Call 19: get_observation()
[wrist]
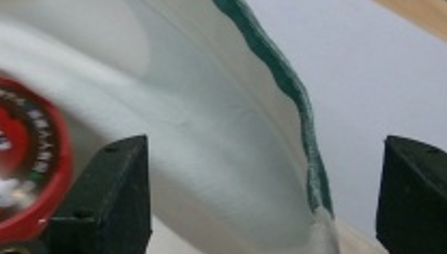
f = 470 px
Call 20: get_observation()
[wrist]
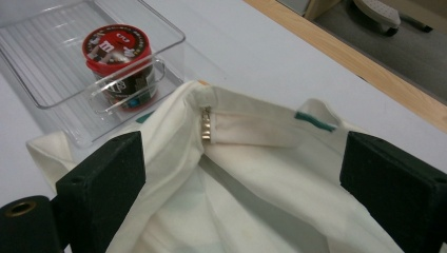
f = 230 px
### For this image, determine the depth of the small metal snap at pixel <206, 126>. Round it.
21 cm

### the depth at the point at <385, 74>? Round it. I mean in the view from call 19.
34 cm

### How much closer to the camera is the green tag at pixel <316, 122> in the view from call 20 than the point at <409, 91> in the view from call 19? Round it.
14 cm

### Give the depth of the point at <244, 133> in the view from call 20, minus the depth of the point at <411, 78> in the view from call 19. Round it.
-12 cm

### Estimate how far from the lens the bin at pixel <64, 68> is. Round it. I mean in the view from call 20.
30 cm

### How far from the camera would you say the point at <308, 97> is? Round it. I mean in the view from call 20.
33 cm

